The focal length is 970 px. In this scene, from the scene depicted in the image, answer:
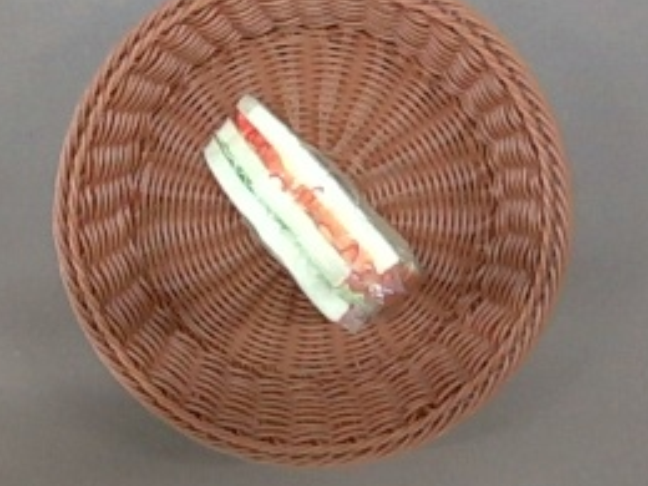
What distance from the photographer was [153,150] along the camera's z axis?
1.909 feet

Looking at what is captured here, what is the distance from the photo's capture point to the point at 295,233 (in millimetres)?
496

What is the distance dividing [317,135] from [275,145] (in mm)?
59

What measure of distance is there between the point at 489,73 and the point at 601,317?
0.18m

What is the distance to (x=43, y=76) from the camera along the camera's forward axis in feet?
1.93

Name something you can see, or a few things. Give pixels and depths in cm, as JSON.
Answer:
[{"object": "basket", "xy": [123, 307], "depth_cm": 57.6}]

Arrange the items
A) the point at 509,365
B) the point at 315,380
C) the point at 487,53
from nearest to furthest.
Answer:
the point at 487,53
the point at 509,365
the point at 315,380

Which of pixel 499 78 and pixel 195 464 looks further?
pixel 195 464

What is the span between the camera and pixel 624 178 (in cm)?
60.3

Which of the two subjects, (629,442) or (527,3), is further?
(629,442)

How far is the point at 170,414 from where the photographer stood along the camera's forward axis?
56.8 cm

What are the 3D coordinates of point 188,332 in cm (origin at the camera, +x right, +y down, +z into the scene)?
(-8.4, 5.5, 60.1)

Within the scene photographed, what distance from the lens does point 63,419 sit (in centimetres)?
62.4

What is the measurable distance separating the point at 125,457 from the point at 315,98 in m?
0.26

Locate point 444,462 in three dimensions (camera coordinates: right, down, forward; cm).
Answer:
(7.8, 14.1, 63.2)

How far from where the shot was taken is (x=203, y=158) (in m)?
0.58

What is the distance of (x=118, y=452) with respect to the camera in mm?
628

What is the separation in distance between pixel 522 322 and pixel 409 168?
113mm
